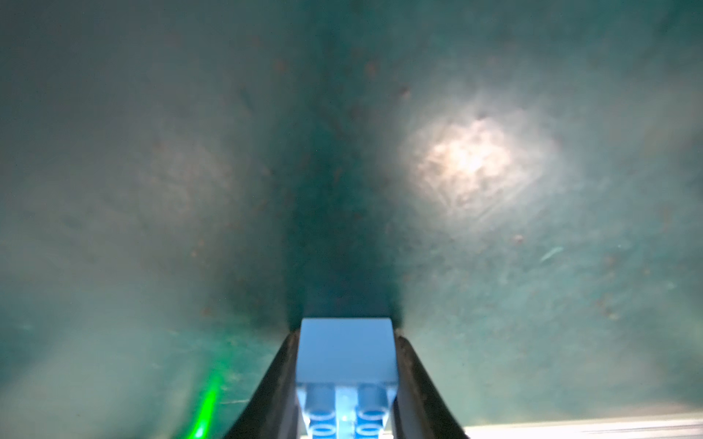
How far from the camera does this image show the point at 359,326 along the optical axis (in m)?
0.082

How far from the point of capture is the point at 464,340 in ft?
0.313

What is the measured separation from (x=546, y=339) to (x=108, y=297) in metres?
0.156

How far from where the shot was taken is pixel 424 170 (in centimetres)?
5.2

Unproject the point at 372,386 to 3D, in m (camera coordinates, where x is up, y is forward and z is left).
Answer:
(-0.046, 0.069, -0.007)

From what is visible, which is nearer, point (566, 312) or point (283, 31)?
point (283, 31)

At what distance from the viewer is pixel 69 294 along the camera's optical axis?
0.247 feet

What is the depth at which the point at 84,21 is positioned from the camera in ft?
0.122

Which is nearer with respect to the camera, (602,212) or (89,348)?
(602,212)

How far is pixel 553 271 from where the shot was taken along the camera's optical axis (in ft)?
0.235

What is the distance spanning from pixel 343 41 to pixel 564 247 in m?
0.073

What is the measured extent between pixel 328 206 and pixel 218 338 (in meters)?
0.072

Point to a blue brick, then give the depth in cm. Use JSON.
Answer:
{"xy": [345, 353], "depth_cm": 7.4}

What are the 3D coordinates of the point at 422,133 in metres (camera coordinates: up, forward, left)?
(0.015, 0.048, -0.014)

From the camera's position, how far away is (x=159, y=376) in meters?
0.111

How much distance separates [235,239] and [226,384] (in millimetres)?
92

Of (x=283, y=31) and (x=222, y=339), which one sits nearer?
(x=283, y=31)

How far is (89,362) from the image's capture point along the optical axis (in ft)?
0.335
